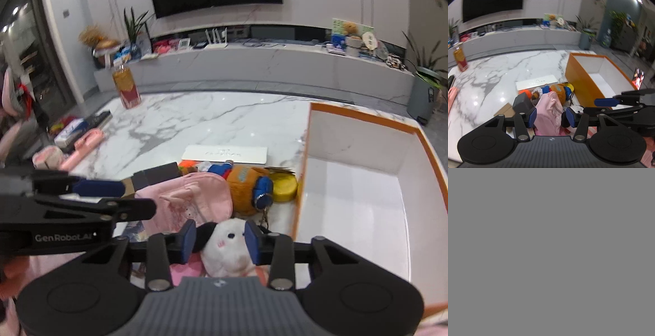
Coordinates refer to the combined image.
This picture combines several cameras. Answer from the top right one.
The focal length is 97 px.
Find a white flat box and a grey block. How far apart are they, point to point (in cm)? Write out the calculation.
White flat box: pixel (537, 82), depth ≈ 36.3 cm
Grey block: pixel (522, 103), depth ≈ 20.6 cm
Gap across the image ≈ 5.4 cm
Depth gap = 36.3 - 20.6 = 15.7 cm
Total distance = √(gap across the image² + depth gap²) = √(5.4² + 15.7²) = 16.6 cm
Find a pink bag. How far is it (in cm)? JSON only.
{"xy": [550, 109], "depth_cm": 20.8}
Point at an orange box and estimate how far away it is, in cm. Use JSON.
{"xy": [578, 80], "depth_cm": 34.4}
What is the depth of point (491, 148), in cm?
4.2
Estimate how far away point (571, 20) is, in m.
1.766
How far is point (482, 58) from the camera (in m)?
1.287
